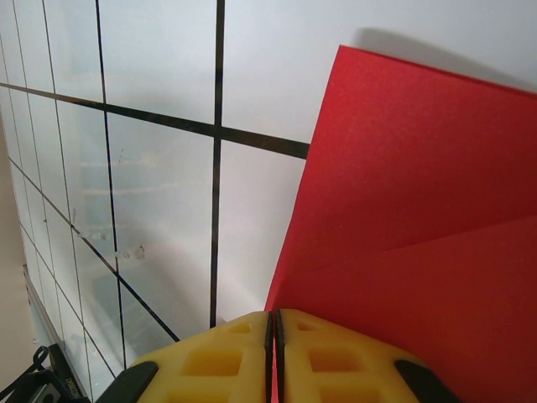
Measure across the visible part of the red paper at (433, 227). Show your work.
Physical size ≈ 5.2 cm
Endpoints: (403, 346), (471, 79)
Apparent size = √((471 − 403)² + (346 − 79)²) = 276 px
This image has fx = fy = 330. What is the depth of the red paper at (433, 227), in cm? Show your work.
Depth = focal length × physical size / apparent size = 330 × 5.2 / 276 = 6.2 cm
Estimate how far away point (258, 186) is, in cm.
9.6
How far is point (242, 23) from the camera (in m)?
0.09
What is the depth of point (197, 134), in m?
0.11
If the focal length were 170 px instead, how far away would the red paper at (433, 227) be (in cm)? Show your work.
Depth = focal length × physical size / apparent size = 170 × 5.2 / 276 = 3.2 cm
